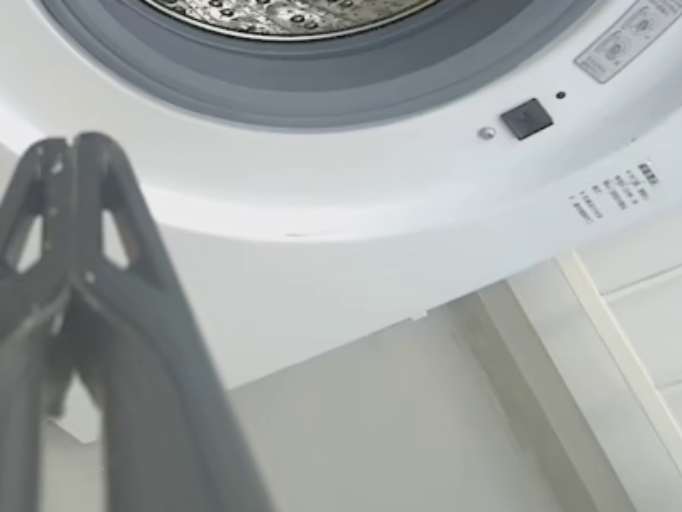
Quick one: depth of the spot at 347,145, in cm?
Maybe 54.0 cm.
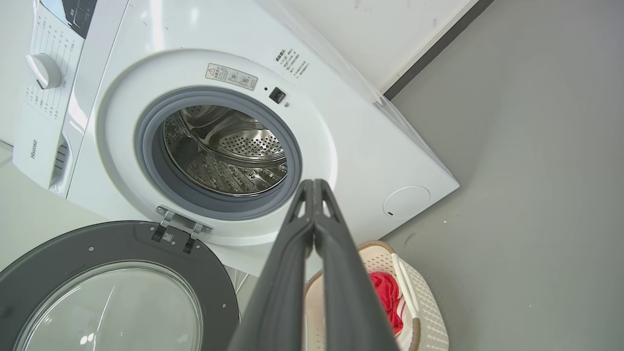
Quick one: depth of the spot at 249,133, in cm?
Maybe 88.7 cm.
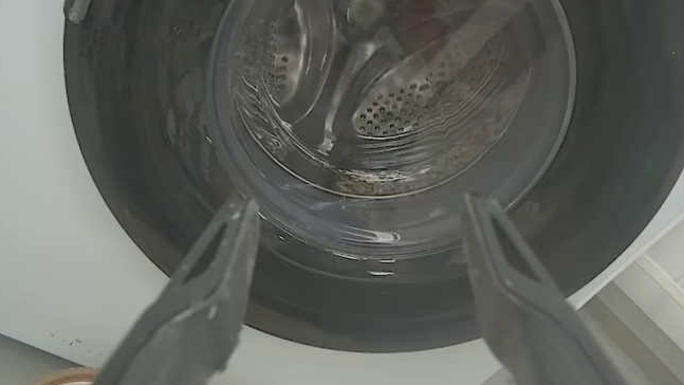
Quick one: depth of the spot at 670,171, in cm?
Maybe 41.1 cm.
